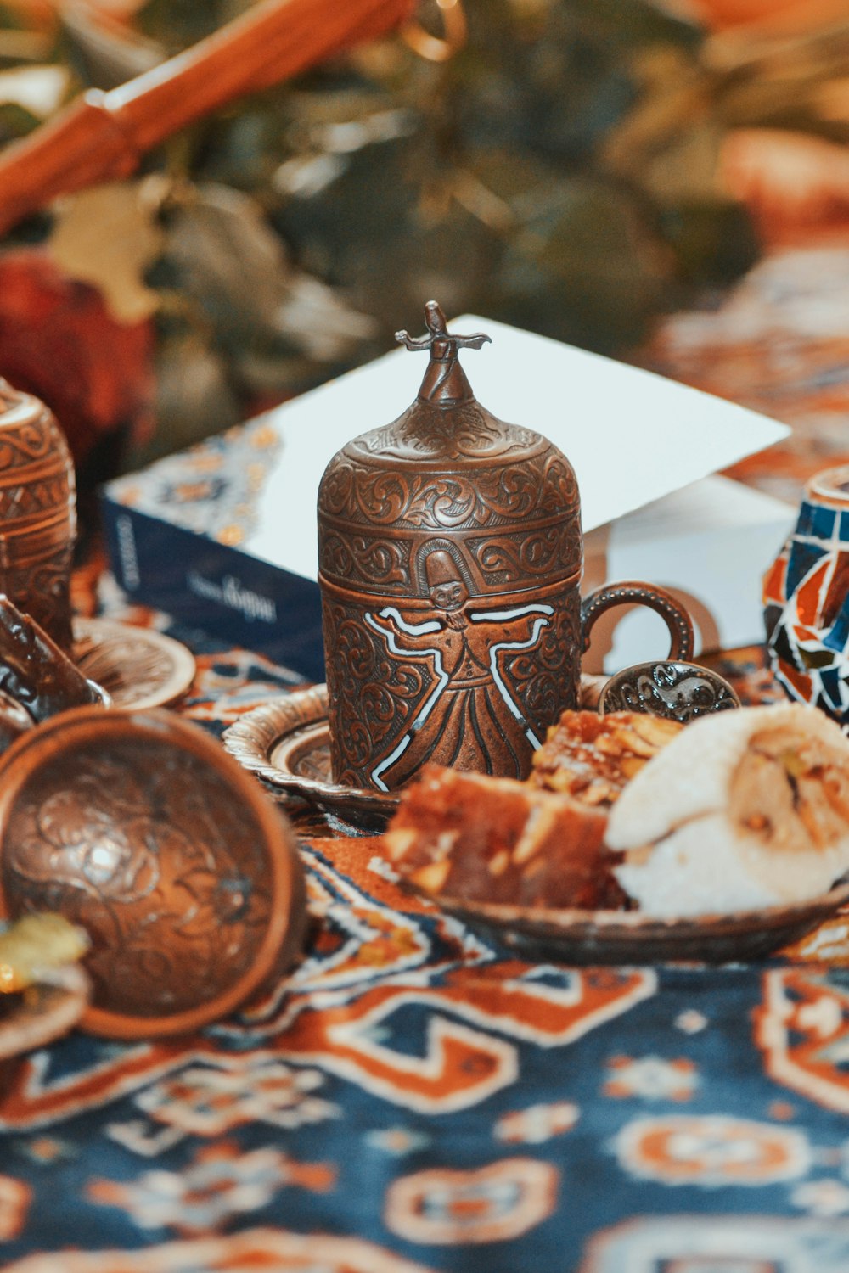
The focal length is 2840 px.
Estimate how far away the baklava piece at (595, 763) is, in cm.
63.8
